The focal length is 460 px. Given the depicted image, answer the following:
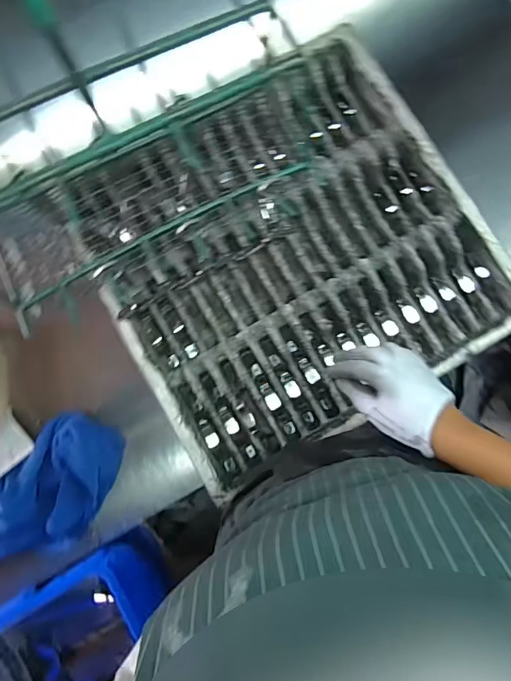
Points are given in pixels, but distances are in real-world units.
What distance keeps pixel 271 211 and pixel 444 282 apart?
28.4 cm

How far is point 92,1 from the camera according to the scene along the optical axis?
92.2 cm

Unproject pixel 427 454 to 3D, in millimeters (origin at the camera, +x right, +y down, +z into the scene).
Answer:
(165, 109, 440)

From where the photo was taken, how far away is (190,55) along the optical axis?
0.958 meters

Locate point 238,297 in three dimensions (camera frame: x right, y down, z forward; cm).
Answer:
(-2.6, -6.8, 72.5)

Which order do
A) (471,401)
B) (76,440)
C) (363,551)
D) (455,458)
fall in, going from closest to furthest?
(363,551) < (455,458) < (76,440) < (471,401)

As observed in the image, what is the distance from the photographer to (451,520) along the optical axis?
0.260 m

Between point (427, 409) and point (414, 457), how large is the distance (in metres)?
0.050

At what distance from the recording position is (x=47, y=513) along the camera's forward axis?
67.2 centimetres

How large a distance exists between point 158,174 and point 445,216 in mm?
451

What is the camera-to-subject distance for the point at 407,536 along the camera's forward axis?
258 mm

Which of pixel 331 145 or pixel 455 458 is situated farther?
pixel 331 145

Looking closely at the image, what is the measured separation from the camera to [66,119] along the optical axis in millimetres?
951

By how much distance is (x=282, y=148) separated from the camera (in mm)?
736

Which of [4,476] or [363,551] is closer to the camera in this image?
[363,551]

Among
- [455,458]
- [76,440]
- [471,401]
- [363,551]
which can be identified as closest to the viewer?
[363,551]

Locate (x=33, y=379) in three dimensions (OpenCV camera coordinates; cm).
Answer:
(-34.4, 5.9, 73.3)

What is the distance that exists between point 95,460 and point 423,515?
527 millimetres

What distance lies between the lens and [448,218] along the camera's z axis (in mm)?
692

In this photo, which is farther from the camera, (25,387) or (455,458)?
(25,387)

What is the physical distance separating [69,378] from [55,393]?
30mm

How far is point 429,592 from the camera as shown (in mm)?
226

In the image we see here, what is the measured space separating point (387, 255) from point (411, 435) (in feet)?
1.107
